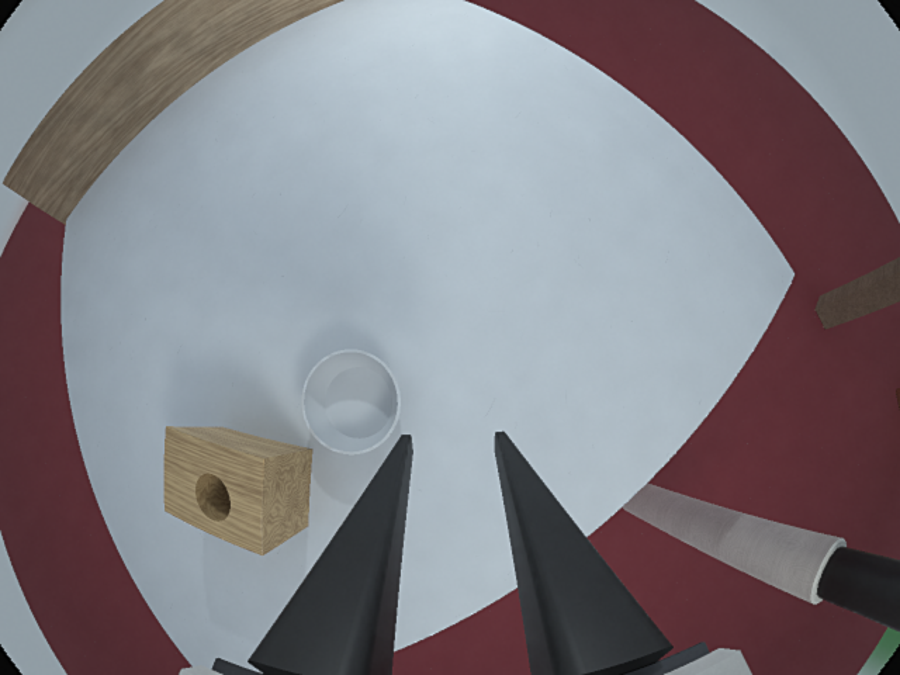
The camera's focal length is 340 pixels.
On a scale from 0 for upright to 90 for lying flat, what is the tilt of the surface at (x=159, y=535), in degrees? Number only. 90
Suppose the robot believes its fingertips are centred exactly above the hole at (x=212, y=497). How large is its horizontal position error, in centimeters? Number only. 15.9
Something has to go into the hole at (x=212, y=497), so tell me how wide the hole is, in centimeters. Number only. 3.2
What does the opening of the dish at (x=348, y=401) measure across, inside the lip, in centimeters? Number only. 6.7
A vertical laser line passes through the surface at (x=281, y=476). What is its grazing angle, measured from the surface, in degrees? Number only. 0
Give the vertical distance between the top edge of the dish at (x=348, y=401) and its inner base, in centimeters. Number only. 2.0
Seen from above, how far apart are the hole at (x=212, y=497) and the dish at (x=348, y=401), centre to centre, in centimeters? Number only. 10.5
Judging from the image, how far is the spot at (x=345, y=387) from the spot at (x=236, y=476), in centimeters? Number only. 10.1
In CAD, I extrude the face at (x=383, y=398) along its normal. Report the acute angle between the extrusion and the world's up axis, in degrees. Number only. 1
